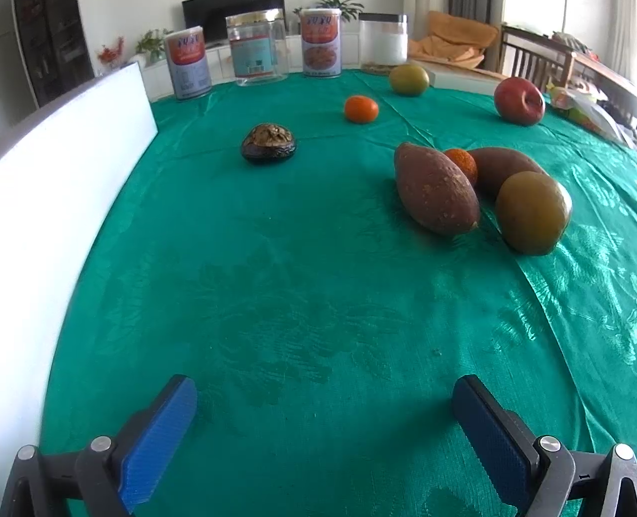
Question: Point (101, 197) vs point (147, 308), which is nearer the lens? Tell me briefly.
Answer: Point (147, 308) sits closer.

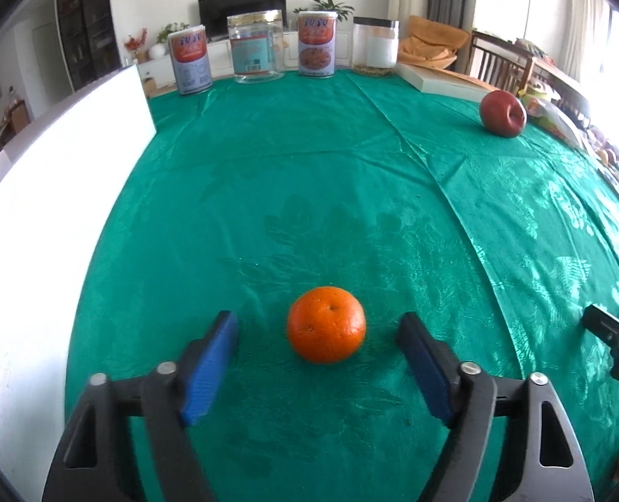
Question: Point (176, 314) vs point (527, 246), which is nearer the lens? Tell me briefly.
Answer: Point (176, 314) sits closer.

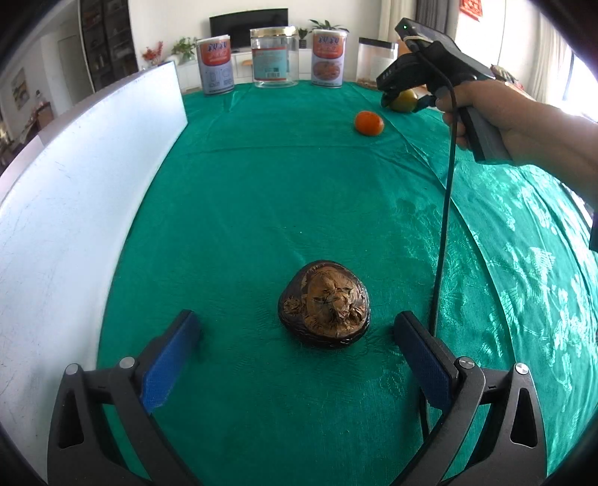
Question: Point (195, 169) vs point (243, 333), which is nearer the lens? Tell me briefly.
Answer: Point (243, 333) sits closer.

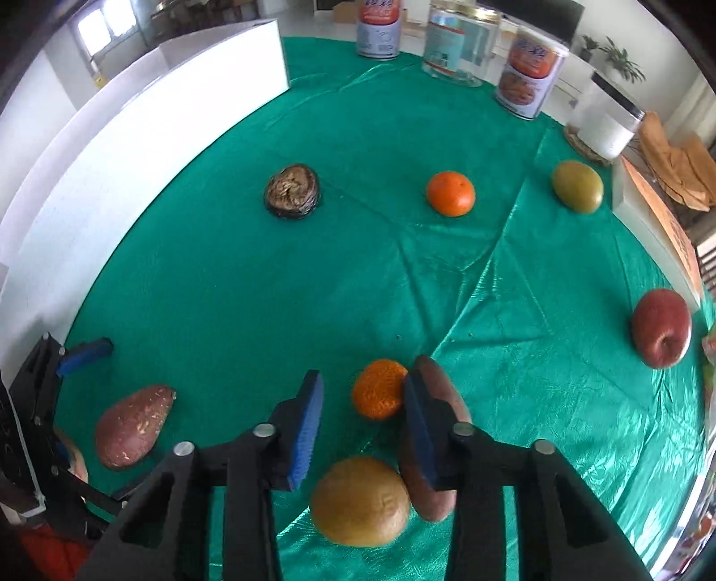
Question: Point (305, 309) vs point (226, 107), which is nearer the lens? Tell me briefly.
Answer: Point (305, 309) sits closer.

